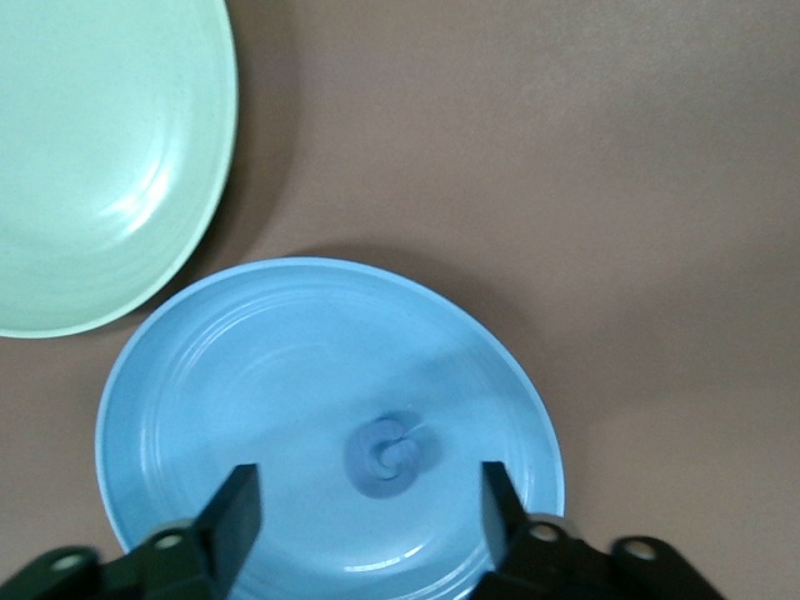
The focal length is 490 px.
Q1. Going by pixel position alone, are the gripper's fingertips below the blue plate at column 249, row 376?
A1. Yes.

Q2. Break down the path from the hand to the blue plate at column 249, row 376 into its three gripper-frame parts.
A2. Estimate: 5.9 centimetres left, 1.8 centimetres up and 6.2 centimetres forward.

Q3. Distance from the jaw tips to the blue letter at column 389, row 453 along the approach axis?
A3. Approximately 5.3 centimetres.

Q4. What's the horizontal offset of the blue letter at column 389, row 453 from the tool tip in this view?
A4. It's 0.5 centimetres right.

